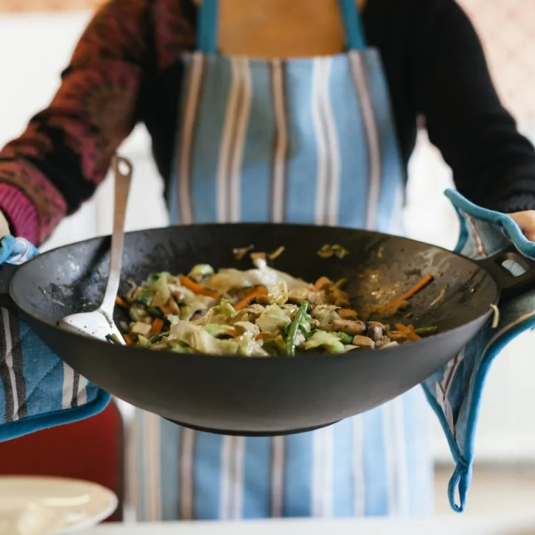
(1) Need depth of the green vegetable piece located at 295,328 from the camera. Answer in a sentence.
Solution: Along the camera's viewing axis, the green vegetable piece located at 295,328 is 70.0 cm out.
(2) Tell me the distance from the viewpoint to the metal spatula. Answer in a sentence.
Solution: From the lens, the metal spatula is about 78.5 cm away.
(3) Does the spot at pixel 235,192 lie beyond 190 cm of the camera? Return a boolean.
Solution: False
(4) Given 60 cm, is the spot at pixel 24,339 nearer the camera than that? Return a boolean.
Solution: False
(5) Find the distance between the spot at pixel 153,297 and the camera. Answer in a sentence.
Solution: In camera coordinates, the spot at pixel 153,297 has a depth of 82.3 cm.
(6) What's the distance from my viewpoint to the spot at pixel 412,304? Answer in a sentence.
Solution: The camera depth at the spot at pixel 412,304 is 79.3 cm.
